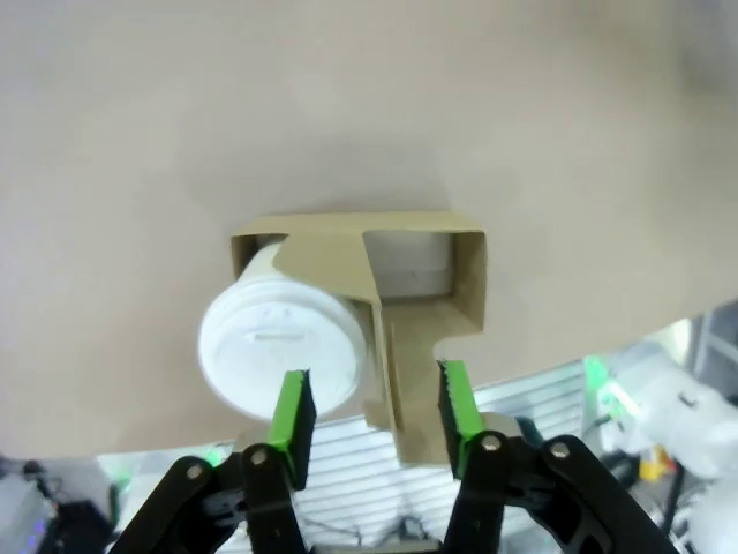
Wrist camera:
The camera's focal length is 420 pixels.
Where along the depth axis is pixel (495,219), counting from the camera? Close to 0.380 m.
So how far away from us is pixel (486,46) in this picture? I'd estimate 0.330 m.
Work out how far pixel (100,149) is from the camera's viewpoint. The camera is 0.327 m from pixel (100,149).
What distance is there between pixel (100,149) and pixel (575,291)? roughly 0.503 m
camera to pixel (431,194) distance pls The camera is 0.368 m from pixel (431,194).
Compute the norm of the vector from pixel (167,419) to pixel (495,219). 0.406 m or so.
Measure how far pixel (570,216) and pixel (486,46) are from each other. It comes to 0.185 m.
